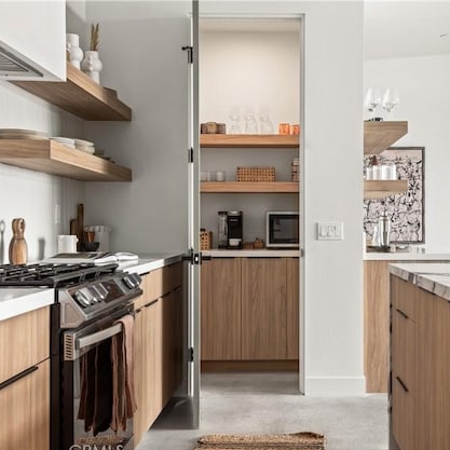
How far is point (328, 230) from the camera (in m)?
3.867
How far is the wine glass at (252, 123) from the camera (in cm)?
505.5
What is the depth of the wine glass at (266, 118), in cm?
508.2
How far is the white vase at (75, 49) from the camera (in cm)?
318.0
